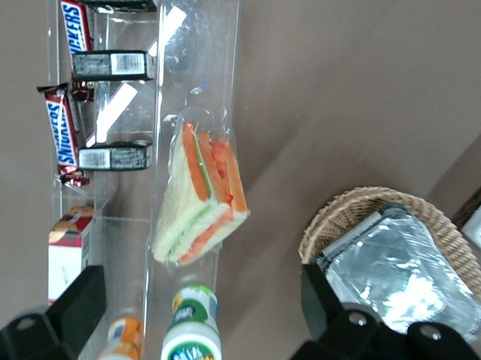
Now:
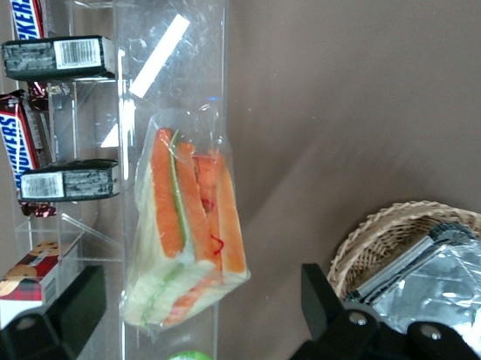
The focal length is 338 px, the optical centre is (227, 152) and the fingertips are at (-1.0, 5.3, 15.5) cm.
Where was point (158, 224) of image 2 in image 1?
[193, 182]
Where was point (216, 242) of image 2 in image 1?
[228, 196]
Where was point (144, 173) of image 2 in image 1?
[178, 151]
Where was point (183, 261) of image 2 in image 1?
[211, 203]
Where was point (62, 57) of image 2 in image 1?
[116, 66]
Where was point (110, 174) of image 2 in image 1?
[145, 152]
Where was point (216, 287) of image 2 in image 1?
[227, 224]
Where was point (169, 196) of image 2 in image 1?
[197, 166]
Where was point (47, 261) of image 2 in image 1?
[82, 219]
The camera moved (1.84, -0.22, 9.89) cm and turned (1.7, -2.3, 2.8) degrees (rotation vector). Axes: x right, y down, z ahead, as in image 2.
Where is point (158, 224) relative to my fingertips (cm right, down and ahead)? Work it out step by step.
In image 1: (193, 182)
Lens distortion: small
With the camera's turn undone = (193, 182) rotated by (-1.7, 2.3, -2.8) degrees = (208, 193)
Shift in x = 208 - 158 = 50 px
Pixels from centre = 208 - 227 = -19 px
Depth = (focal length * move right - pixels from centre * move ahead) / shift = (338 * 1.84 - (-19) * 9.89) / 50 = (621.92 - (-187.91)) / 50 = 809.83 / 50 = 16.2 cm
Right of the camera = (x - centre x) * depth / focal length = (158 - 227) * 16.2 / 338 = -3.3 cm
Down from the camera = (y - centre y) * depth / focal length = (224 - 152) * 16.2 / 338 = 3.5 cm
From the fingertips = (right, down, depth) - fingertips = (-3.3, 3.5, 16.2) - (-1.0, 5.3, 15.5) = (-2.3, -1.8, 0.7) cm
Between the fingers? maybe
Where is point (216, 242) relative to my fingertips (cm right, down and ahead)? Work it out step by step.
In image 1: (228, 196)
Lens distortion: small
With the camera's turn undone = (228, 196) rotated by (-1.7, 2.3, -2.8) degrees = (244, 206)
Shift in y = 206 - 242 = -36 px
Pixels from centre = 206 - 152 = 54 px
Depth = (focal length * move down - pixels from centre * move ahead) / shift = (338 * (-0.22) - 54 * 9.89) / (-36) = (-74.36 - 534.06) / (-36) = -608.42 / (-36) = 16.9 cm
Right of the camera = (x - centre x) * depth / focal length = (216 - 227) * 16.9 / 338 = -0.5 cm
Down from the camera = (y - centre y) * depth / focal length = (242 - 152) * 16.9 / 338 = 4.5 cm
From the fingertips = (right, down, depth) - fingertips = (-0.5, 4.5, 16.9) - (-1.0, 5.3, 15.5) = (0.5, -0.8, 1.4) cm
Between the fingers? maybe
